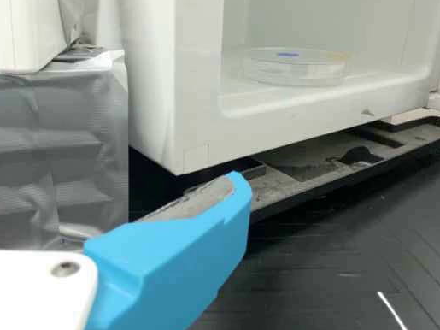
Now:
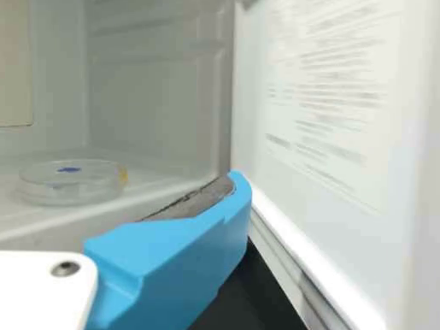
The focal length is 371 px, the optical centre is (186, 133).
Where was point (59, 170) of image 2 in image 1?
[278, 54]
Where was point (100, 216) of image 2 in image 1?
[337, 99]
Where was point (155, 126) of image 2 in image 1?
[343, 19]
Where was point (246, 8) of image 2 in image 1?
out of view
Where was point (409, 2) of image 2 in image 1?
out of view
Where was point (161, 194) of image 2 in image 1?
[383, 84]
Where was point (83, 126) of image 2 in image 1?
[242, 23]
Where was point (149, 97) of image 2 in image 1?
out of view
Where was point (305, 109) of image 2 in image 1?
out of view
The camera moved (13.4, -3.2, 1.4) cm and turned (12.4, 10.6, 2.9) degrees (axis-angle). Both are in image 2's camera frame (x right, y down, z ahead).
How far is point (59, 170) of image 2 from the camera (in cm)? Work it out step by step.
In image 1: (278, 54)
Lens distortion: small
Corrected for the turn = (278, 54) rotated by (-12.4, -10.6, -2.9) degrees = (204, 134)
Parallax in x = 204 - 59 = 145 px
Pixels from centre = 204 - 186 = 18 px
Depth = (focal length * move right - pixels from centre * move ahead) / parallax = (371 * 13.4 - 18 * 1.4) / 145 = (4971.4 - 25.2) / 145 = 4946.2 / 145 = 34.1 cm
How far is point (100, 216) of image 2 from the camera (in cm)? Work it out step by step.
In image 1: (337, 99)
Lens distortion: small
Corrected for the turn = (337, 99) rotated by (-12.4, -10.6, -2.9) degrees = (262, 174)
Parallax in x = 262 - 100 = 162 px
Pixels from centre = 262 - 186 = 76 px
Depth = (focal length * move right - pixels from centre * move ahead) / parallax = (371 * 13.4 - 76 * 1.4) / 162 = (4971.4 - 106.4) / 162 = 4865 / 162 = 30.0 cm
